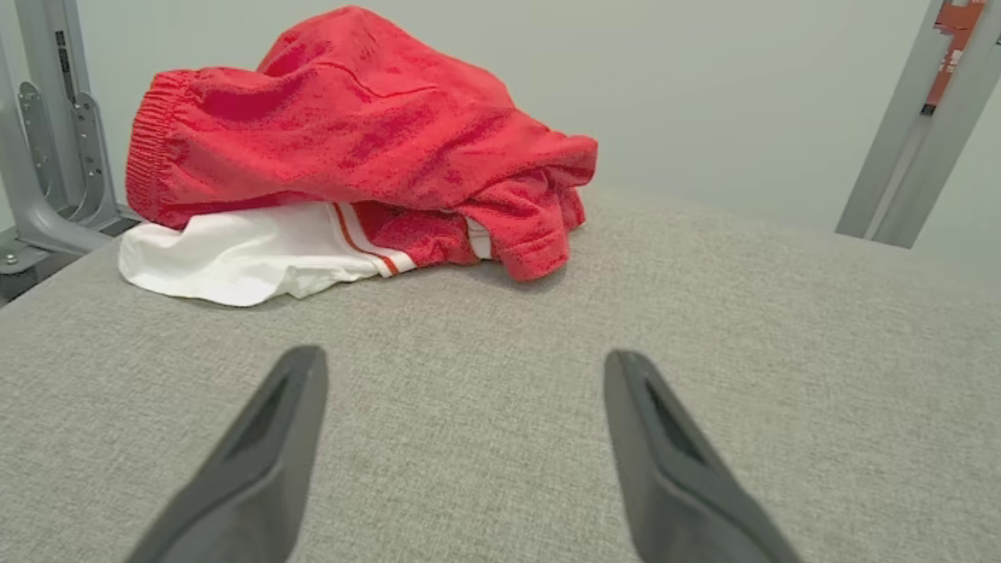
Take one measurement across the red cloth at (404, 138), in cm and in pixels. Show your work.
Real size ≈ 23.5 cm
Edges: (144, 99), (592, 167)
Size in the image = √((592 - 144)² + (167 - 99)²) = 453 px
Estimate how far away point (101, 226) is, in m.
1.019
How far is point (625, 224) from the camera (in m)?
0.423
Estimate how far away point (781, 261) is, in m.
0.399
